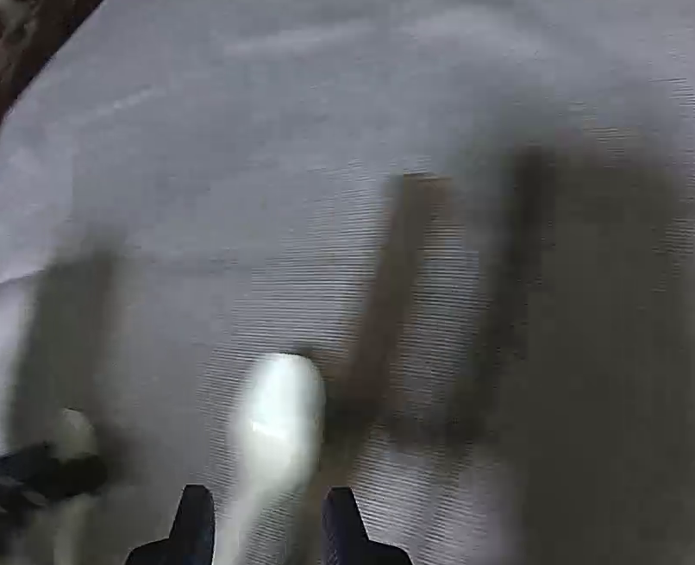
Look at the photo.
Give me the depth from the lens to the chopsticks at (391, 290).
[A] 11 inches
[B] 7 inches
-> B
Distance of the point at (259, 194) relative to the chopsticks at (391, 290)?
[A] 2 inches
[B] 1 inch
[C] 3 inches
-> C
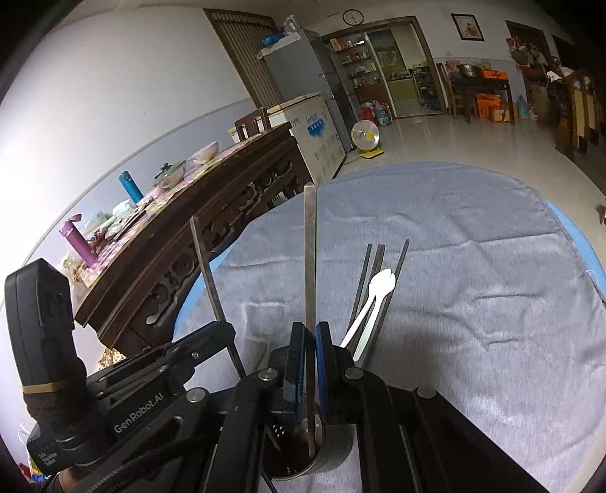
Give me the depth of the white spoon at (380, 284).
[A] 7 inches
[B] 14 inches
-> B
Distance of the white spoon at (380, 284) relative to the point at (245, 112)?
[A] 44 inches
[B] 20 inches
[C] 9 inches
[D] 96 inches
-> D
